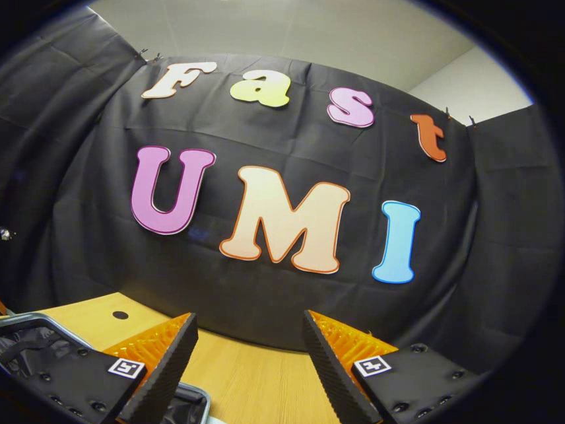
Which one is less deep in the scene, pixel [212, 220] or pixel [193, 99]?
pixel [212, 220]
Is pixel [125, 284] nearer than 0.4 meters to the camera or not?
no
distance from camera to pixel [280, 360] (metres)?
0.525
